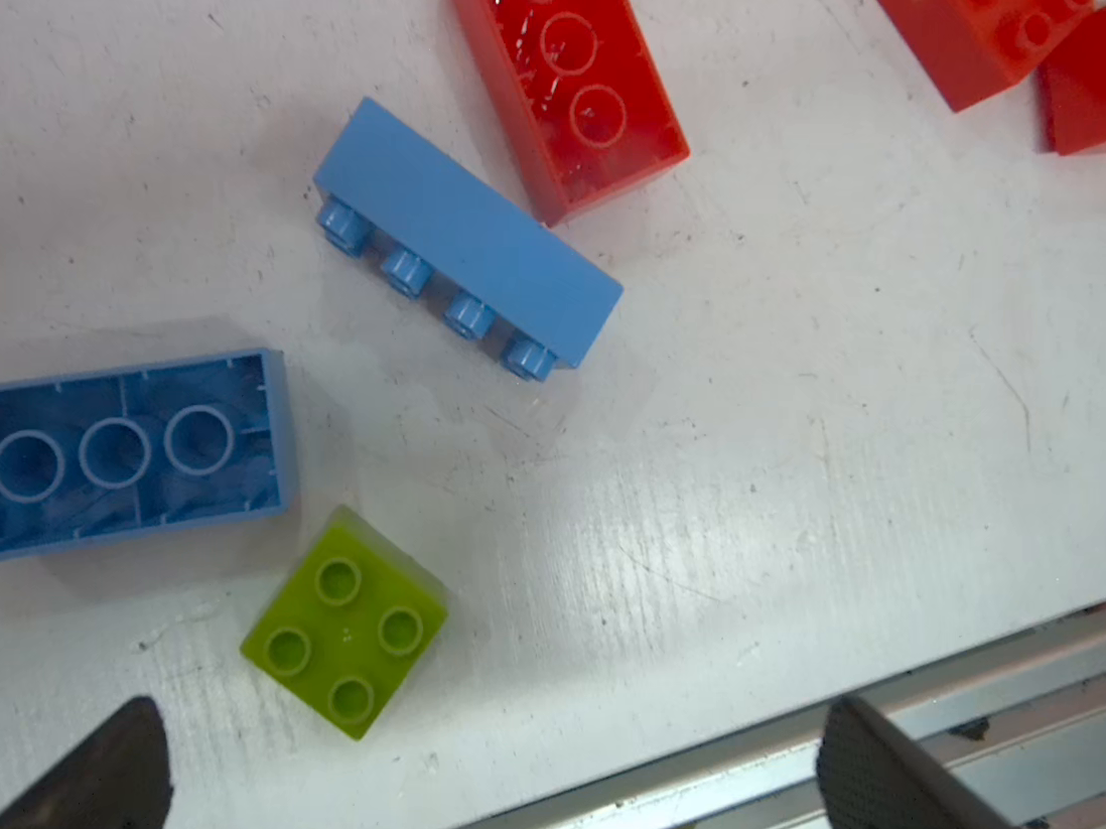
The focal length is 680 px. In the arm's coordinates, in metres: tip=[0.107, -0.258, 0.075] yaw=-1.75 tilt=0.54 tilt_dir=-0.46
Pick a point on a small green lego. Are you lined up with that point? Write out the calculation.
Small green lego: pixel (348, 627)
Spot straight below the gripper: (447, 623)
Gap right in the picture ~ -0.020 m
Gap up in the picture ~ 0.000 m
Picture right, in the arm's axes = (cos(yaw), sin(yaw)) = (cos(-1.75), sin(-1.75)) = (-0.178, -0.984)
Picture up, in the arm's axes = (-sin(yaw), cos(yaw)) = (0.984, -0.178)
Move = gap right * picture right + gap up * picture up = -0.020 * (-0.178, -0.984) + 0.000 * (0.984, -0.178) = (0.004, 0.020) m
New position = tip + move = (0.107, -0.258) + (0.004, 0.020) = (0.111, -0.238) m
Length of the move = sqrt(0.004**2 + 0.020**2) = 0.02040 m
Lined up (within 0.02 m)? 0.02040 >= 0.02, so no
